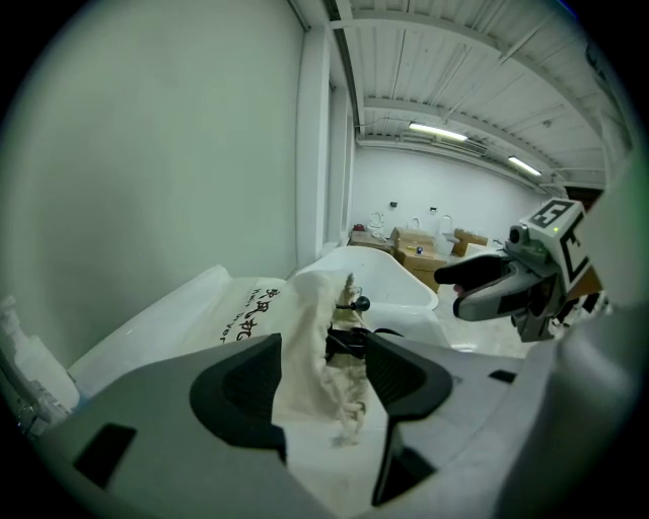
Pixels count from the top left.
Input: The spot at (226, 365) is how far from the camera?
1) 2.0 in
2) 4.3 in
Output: 1)
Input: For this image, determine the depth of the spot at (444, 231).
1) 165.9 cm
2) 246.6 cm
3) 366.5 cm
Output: 3)
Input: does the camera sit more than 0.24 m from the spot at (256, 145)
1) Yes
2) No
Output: 1)
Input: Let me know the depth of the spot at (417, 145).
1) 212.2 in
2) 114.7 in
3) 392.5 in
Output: 2)
